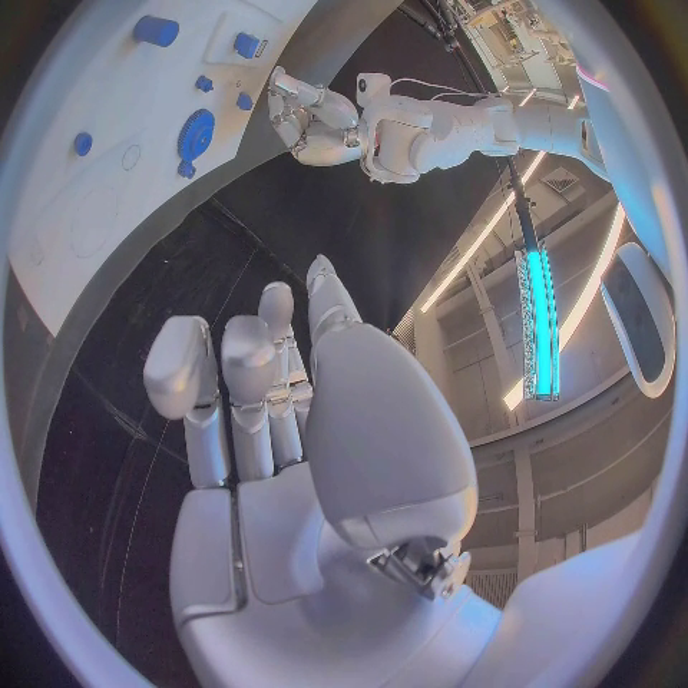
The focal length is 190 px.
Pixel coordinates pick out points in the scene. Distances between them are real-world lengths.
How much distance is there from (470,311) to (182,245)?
333.1cm

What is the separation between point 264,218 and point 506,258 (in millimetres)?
3653

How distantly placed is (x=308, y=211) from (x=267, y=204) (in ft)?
0.752

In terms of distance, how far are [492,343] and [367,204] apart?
1994 millimetres

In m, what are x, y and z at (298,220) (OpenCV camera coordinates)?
(-0.201, -0.517, 0.924)

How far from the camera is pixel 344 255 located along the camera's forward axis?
1.127 metres

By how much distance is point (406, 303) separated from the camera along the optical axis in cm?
143.1

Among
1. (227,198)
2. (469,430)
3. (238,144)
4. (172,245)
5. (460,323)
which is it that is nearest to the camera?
(238,144)

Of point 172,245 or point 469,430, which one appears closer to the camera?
point 172,245

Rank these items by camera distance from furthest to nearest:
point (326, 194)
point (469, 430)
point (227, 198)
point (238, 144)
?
point (469, 430)
point (326, 194)
point (227, 198)
point (238, 144)

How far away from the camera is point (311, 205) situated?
3.008 ft

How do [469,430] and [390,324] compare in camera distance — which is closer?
[390,324]

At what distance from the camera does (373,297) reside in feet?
4.408

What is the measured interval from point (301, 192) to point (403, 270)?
0.780 m

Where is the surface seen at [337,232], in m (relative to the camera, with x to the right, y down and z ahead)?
(0.002, -0.505, 1.037)

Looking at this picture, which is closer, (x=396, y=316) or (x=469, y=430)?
(x=396, y=316)

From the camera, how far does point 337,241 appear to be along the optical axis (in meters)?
1.067

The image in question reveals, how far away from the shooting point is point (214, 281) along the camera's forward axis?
0.678 m

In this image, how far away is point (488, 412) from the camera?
2.006m

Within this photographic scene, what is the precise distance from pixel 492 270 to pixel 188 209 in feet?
12.421

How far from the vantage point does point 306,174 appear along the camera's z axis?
81.4 centimetres

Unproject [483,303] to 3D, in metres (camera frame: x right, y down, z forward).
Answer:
(1.929, -0.422, 2.097)

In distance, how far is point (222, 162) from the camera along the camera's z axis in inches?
10.76
